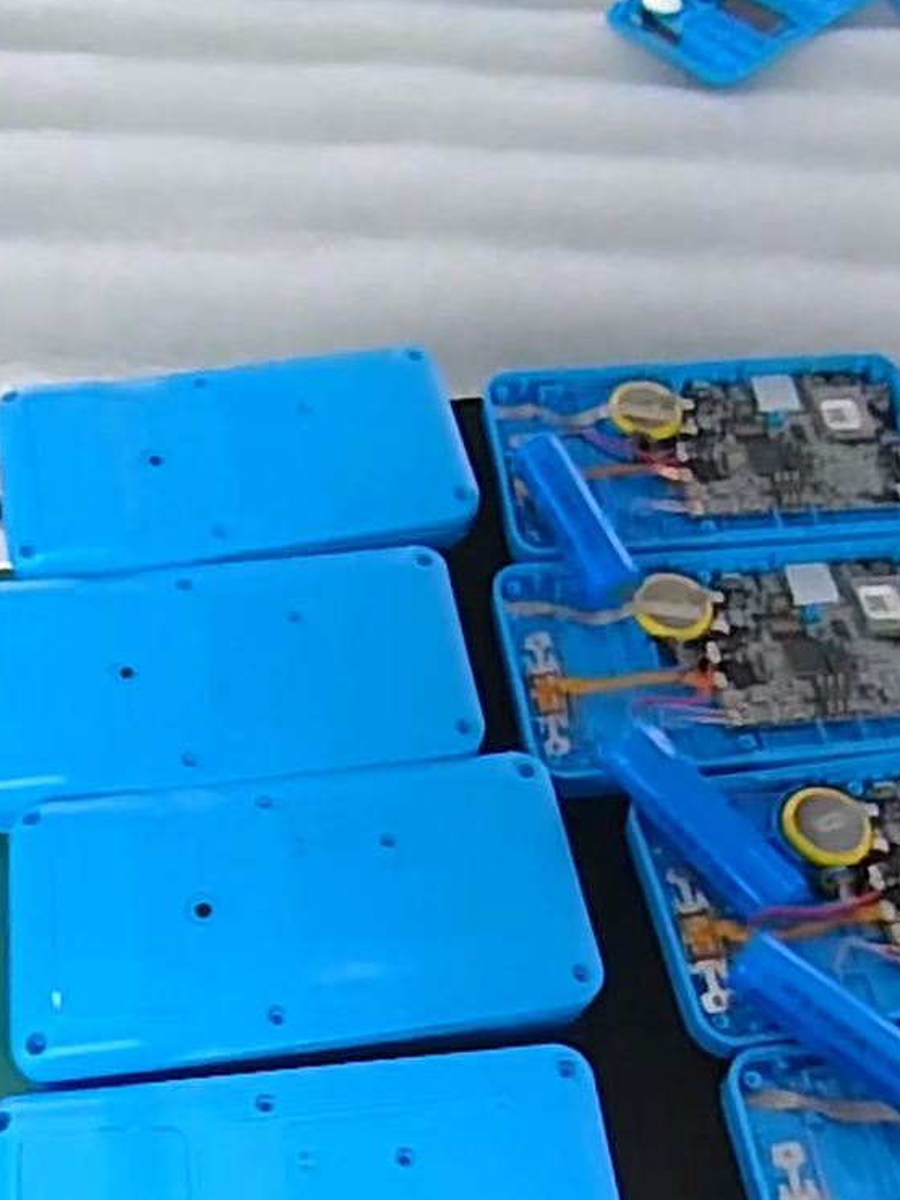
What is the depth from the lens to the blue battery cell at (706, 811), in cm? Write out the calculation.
Edges: (611, 737), (786, 910)
Actual size parallel to the image plane ≈ 5.5 cm
Apparent size = √((786 − 611)² + (910 − 737)²) = 246 px
Focal length ≈ 1280 px
Depth = focal length × actual size / apparent size = 1280 × 5.5 / 246 = 28.6 cm
